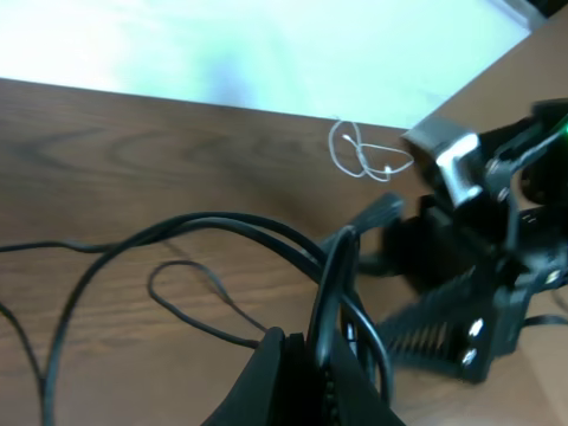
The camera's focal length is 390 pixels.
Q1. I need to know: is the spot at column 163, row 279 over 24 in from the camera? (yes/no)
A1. no

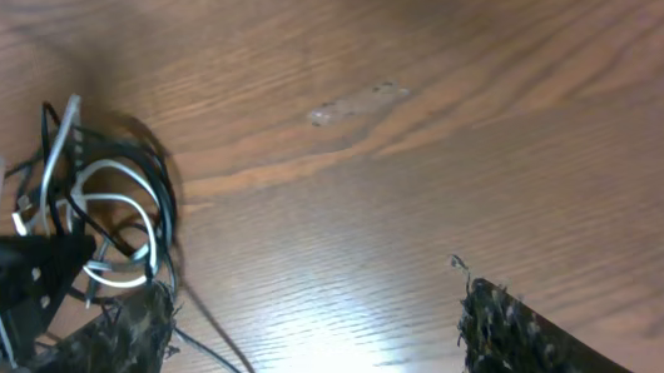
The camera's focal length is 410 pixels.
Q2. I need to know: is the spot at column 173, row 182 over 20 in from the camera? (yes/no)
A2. no

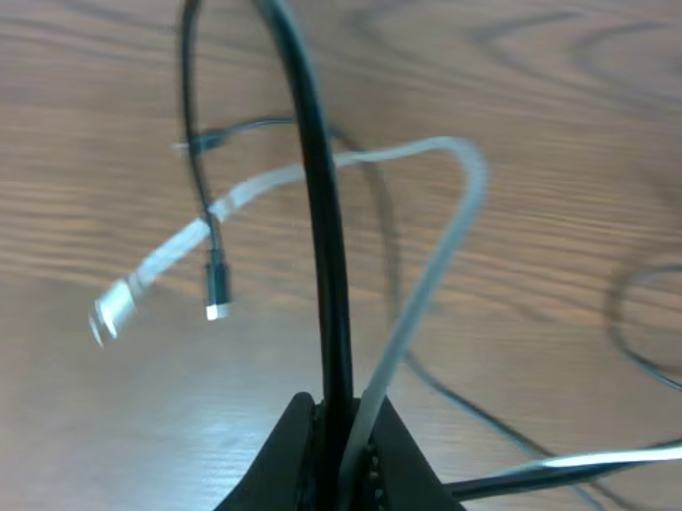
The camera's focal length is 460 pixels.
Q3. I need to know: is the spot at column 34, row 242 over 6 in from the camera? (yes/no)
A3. yes

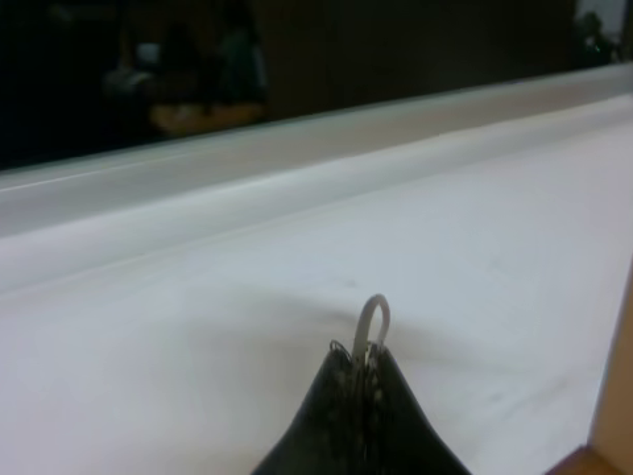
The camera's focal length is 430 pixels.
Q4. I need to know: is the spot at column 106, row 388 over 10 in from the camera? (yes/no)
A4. no

